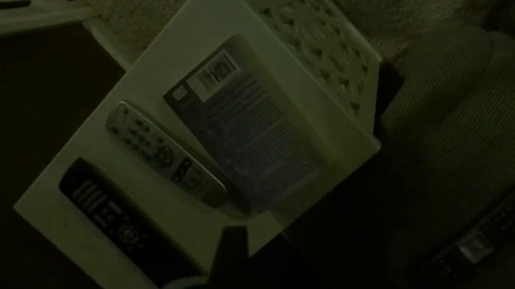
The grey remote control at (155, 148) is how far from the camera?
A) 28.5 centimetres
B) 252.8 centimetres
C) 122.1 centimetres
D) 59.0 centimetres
D)
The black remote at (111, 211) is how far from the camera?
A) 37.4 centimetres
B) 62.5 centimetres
B)
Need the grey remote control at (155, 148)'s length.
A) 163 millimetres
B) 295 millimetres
A)
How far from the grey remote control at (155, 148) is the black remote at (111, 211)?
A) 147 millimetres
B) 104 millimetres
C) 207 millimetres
B)
